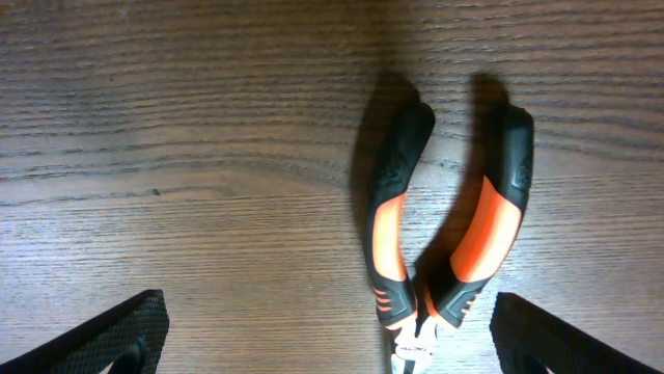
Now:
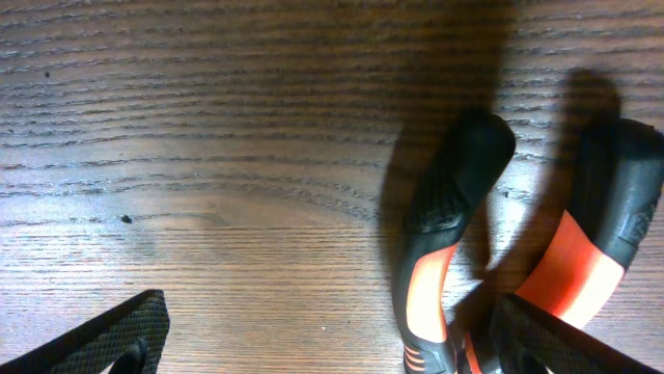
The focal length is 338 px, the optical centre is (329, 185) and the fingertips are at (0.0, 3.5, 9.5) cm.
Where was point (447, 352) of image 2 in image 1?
[407, 291]
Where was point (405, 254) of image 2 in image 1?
[369, 207]
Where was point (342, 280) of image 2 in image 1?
[325, 241]
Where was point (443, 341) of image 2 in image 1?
[402, 280]
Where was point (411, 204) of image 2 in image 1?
[372, 172]
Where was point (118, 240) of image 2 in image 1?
[148, 211]
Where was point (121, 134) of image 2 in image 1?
[160, 123]
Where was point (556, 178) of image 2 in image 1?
[474, 151]
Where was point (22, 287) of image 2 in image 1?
[59, 257]
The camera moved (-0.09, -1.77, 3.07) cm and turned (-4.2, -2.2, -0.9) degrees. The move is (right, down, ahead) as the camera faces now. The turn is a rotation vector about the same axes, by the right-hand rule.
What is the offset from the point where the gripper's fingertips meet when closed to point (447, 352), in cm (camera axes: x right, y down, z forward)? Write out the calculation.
Same point in image 1: (407, 291)
Lens distortion: small
Without the rotation = (407, 291) rotated by (4.2, 2.2, 0.9) degrees = (418, 267)
Parallax in y = 267 - 352 = -85 px
Pixels from centre = 267 - 185 = 82 px
Depth = (focal length · move down - pixels from centre · move ahead) / parallax = (338 · (-1.77) - 82 · 3.07) / (-85) = (-598.26 - 251.74) / (-85) = -850 / (-85) = 10.0 cm
Right of the camera = (x - centre x) · depth / focal length = (447 - 329) · 10.0 / 338 = 3.5 cm
Down from the camera = (y - centre y) · depth / focal length = (352 - 185) · 10.0 / 338 = 4.9 cm
Offset = (right, down, depth) - fingertips = (3.5, 4.9, 10.0) - (0.0, 3.5, 9.5) = (3.5, 1.4, 0.5) cm
Between the fingers? maybe
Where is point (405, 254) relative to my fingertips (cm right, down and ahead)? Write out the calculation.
Same point in image 1: (369, 207)
Lens distortion: small
Without the rotation = (369, 207) rotated by (4.2, 2.2, 0.9) degrees = (382, 183)
Parallax in y = 183 - 254 = -71 px
Pixels from centre = 183 - 185 = -2 px
Depth = (focal length · move down - pixels from centre · move ahead) / parallax = (338 · (-1.77) - (-2) · 3.07) / (-71) = (-598.26 - (-6.14)) / (-71) = -592.12 / (-71) = 8.3 cm
Right of the camera = (x - centre x) · depth / focal length = (405 - 329) · 8.3 / 338 = 1.9 cm
Down from the camera = (y - centre y) · depth / focal length = (254 - 185) · 8.3 / 338 = 1.7 cm
Offset = (right, down, depth) - fingertips = (1.9, 1.7, 8.3) - (0.0, 3.5, 9.5) = (1.9, -1.8, -1.2) cm
Between the fingers? no
